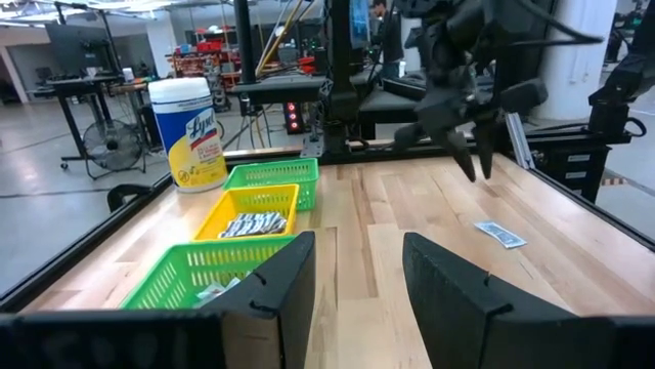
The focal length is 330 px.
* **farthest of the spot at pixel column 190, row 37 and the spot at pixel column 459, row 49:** the spot at pixel column 190, row 37
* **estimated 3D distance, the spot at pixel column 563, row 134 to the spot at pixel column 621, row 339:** 933 mm
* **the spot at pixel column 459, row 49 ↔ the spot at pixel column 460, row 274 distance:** 390 mm
